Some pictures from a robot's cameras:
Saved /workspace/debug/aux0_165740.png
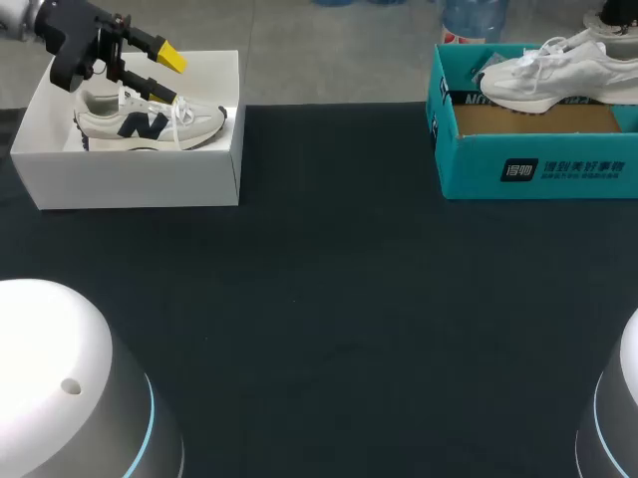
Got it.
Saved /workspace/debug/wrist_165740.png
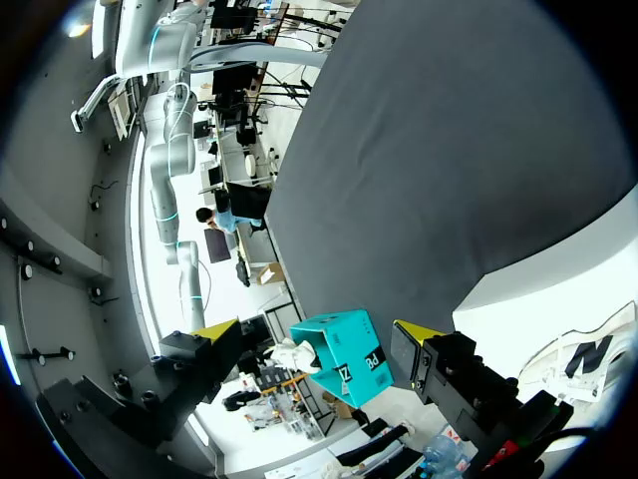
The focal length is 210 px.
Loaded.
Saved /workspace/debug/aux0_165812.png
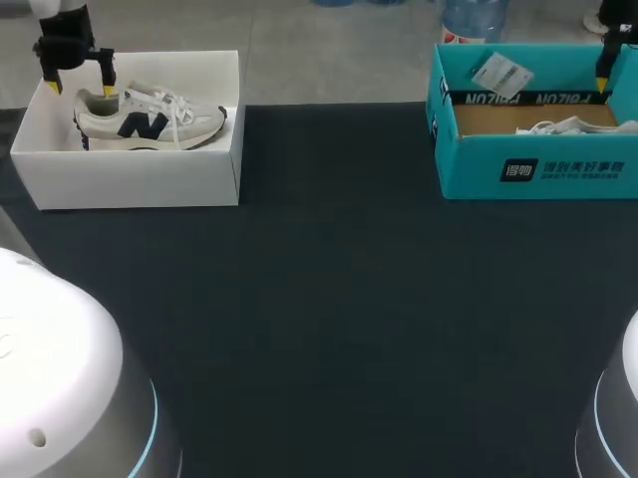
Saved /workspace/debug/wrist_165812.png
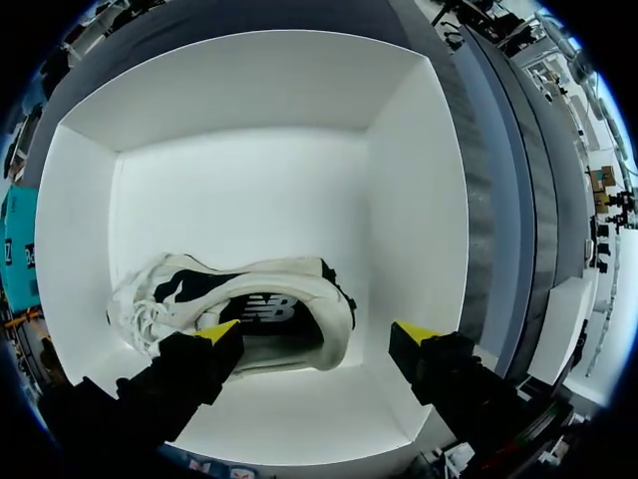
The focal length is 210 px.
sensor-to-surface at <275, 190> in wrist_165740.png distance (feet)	3
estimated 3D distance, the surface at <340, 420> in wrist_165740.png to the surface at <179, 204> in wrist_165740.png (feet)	16
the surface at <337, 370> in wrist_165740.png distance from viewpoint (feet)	3
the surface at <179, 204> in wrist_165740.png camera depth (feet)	10
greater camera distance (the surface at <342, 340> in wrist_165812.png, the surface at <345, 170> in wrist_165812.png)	surface at <345, 170> in wrist_165812.png
